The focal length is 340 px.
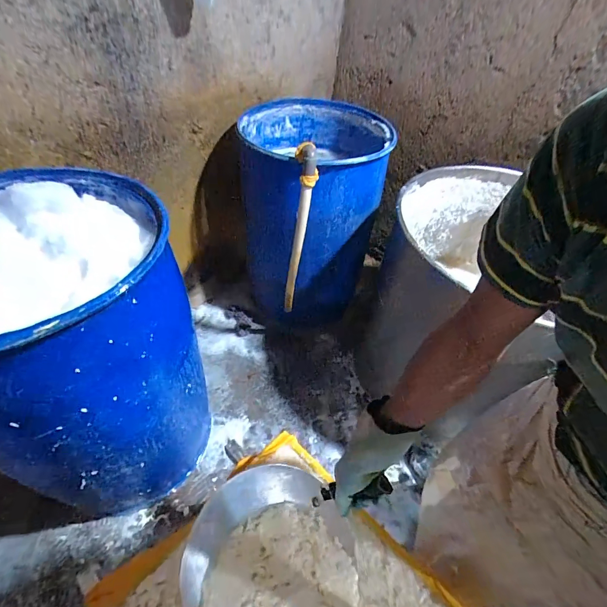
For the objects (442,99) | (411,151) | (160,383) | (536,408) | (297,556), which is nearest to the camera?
(536,408)

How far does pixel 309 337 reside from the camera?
1749 mm

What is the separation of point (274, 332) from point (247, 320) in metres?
0.15

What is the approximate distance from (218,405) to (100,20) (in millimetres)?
1275

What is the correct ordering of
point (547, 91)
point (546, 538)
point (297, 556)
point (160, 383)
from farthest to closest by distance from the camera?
1. point (547, 91)
2. point (160, 383)
3. point (297, 556)
4. point (546, 538)

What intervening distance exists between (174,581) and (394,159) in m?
1.73

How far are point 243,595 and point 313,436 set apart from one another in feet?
2.60

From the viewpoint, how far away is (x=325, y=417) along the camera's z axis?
145.0cm

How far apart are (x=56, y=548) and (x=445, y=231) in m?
1.84

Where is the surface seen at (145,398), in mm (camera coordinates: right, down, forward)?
(-365, 219, 781)

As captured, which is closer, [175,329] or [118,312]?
[118,312]

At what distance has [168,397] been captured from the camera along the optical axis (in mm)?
872

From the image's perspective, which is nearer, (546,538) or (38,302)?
(546,538)

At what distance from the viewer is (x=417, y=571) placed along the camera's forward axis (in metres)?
0.66

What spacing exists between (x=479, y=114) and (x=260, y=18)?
0.92 metres

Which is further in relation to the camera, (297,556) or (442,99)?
(442,99)

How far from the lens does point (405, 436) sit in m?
0.54

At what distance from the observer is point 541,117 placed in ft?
4.36

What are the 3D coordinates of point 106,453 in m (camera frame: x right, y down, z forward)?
(-0.466, 0.353, 0.795)

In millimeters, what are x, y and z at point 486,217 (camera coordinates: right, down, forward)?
(795, -373, 1467)

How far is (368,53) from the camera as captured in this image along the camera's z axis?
1.62 metres

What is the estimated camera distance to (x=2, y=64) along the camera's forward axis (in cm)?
72.1

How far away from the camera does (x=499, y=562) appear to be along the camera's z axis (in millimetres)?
596
